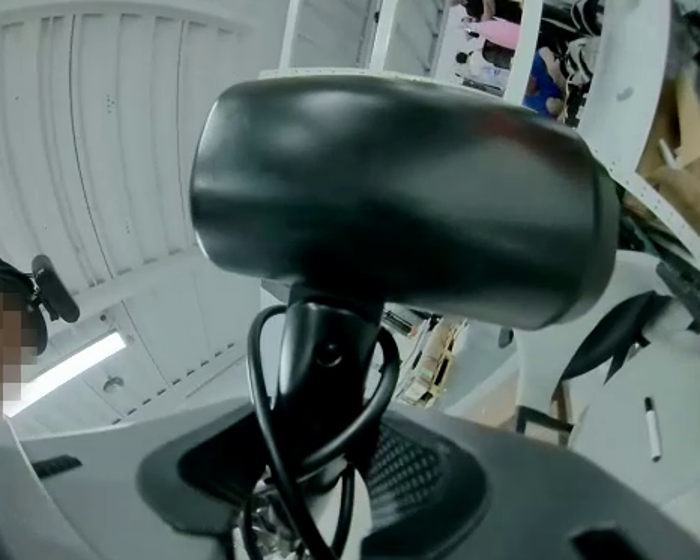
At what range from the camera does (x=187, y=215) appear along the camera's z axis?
159.3 cm

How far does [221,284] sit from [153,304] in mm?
785

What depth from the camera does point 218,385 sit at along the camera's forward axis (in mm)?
2597

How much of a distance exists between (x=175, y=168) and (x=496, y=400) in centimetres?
280.9

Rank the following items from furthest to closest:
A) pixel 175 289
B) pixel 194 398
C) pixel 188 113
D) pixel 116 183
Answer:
pixel 194 398, pixel 175 289, pixel 188 113, pixel 116 183

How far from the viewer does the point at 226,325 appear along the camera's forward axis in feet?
8.818

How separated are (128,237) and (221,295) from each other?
4.211 feet

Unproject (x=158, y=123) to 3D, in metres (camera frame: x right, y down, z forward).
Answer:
(-1.259, -1.104, 1.039)

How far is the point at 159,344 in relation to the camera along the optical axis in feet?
6.146

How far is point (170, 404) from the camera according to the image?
6.904 ft

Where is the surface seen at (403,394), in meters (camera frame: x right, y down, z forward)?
(0.606, 1.230, 2.321)

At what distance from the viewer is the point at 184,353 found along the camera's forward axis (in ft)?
7.308

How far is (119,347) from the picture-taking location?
1164mm

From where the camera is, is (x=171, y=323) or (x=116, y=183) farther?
(x=171, y=323)

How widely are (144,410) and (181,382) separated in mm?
610

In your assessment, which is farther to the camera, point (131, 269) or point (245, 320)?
point (245, 320)

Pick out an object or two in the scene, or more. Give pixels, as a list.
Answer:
- cord [293, 499]
- hair dryer [401, 207]

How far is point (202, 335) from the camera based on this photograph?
2384 mm
